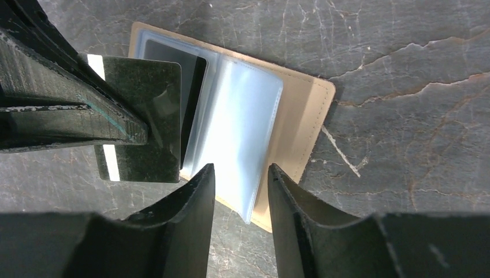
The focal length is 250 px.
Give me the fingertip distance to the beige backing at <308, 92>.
0.060 m away.

